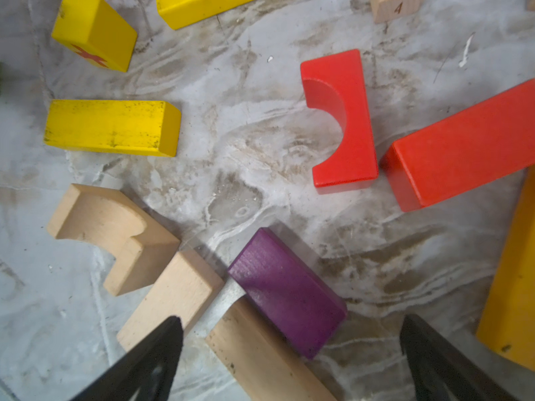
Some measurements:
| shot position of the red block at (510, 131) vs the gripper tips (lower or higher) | higher |
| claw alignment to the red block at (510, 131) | 8.4 cm right; 7.0 cm up |
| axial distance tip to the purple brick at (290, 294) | 1.8 cm |
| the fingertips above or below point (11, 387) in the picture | above |
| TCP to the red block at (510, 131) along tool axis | 2.8 cm |
